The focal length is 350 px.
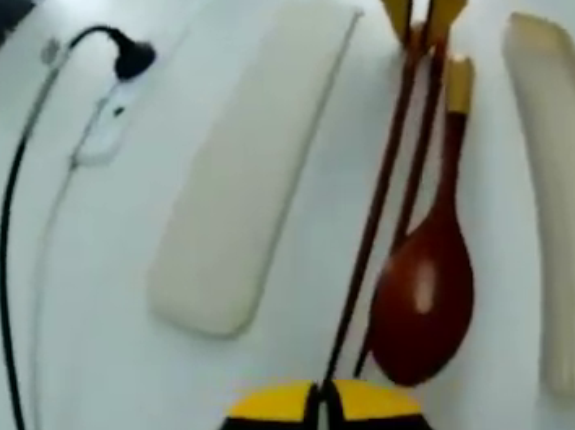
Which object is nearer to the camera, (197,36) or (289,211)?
(289,211)

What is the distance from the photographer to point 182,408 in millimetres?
121

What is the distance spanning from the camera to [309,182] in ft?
0.514

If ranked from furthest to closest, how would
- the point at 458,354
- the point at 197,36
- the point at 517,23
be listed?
the point at 197,36 > the point at 517,23 > the point at 458,354

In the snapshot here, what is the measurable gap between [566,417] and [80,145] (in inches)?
12.50

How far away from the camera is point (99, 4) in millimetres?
352

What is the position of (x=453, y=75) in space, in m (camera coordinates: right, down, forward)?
(0.091, -0.081, 0.164)

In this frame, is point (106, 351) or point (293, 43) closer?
point (106, 351)

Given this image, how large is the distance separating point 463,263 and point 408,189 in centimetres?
4.3

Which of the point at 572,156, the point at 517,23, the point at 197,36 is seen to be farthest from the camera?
the point at 197,36

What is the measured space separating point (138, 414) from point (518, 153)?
223 millimetres

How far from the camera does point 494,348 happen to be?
4.26 inches

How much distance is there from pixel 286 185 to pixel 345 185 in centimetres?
2.7

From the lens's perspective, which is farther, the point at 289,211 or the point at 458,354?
the point at 289,211

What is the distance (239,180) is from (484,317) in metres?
0.126

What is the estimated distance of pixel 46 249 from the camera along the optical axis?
17.4cm

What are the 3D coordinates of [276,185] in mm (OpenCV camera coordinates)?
(-5, -14, 158)

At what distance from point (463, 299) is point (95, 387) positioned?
171 millimetres

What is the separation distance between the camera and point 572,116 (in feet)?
0.477

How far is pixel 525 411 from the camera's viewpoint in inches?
3.66

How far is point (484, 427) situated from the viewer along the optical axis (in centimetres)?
9.5

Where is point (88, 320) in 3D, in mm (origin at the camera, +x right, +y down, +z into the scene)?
(-104, 52, 147)

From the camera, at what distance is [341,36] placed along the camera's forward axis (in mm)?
203
